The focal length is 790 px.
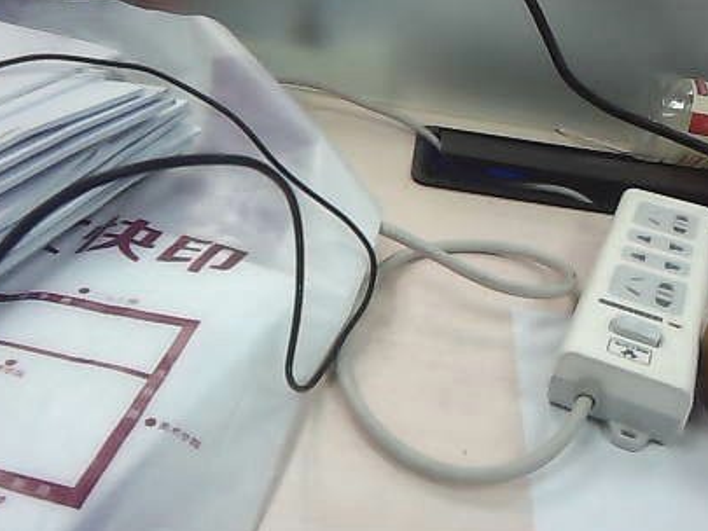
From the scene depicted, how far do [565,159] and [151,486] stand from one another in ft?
1.356

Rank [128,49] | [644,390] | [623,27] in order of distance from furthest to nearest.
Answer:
[623,27] > [128,49] > [644,390]

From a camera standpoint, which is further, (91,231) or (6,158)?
(91,231)

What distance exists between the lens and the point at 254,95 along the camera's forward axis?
18.01 inches

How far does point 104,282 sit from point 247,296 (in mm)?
60

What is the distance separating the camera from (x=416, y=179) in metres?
0.541

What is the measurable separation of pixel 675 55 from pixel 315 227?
385 millimetres

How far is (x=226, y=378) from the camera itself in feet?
0.990

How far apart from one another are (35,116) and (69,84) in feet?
0.137

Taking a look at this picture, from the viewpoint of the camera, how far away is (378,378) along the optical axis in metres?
0.357

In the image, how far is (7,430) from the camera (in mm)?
265

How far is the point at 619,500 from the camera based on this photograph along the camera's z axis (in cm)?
30.7

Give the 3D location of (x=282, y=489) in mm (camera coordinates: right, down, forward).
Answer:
(-27, 84, 295)

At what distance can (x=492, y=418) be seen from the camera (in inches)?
13.44

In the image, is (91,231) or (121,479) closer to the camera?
(121,479)

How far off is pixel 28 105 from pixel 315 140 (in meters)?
0.144

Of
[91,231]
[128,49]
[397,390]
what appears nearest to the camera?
[397,390]

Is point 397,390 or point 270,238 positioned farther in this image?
point 270,238

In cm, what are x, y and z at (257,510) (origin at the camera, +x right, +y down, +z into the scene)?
(-3.4, 8.8, 28.4)

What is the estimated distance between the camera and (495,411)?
0.345 meters

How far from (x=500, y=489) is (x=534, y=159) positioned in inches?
12.49

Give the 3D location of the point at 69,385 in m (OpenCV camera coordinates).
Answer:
(-0.101, 0.043, 0.286)

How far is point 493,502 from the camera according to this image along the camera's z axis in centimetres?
30.0
